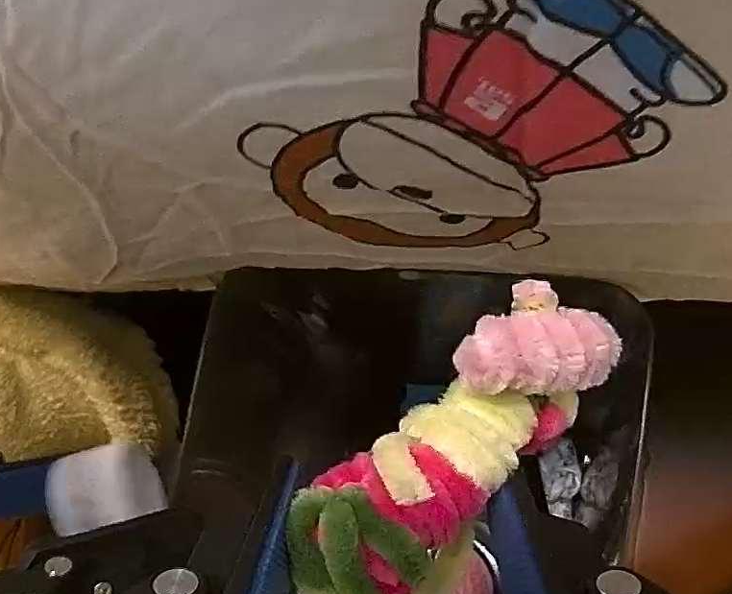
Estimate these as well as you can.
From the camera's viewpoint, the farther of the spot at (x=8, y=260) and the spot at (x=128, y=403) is the spot at (x=128, y=403).
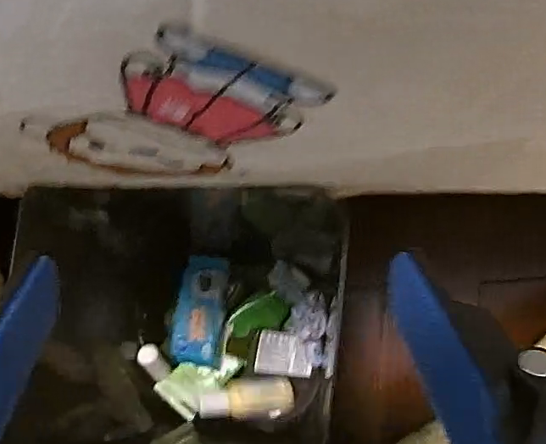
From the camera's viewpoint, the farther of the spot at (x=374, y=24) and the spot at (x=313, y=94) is the spot at (x=313, y=94).
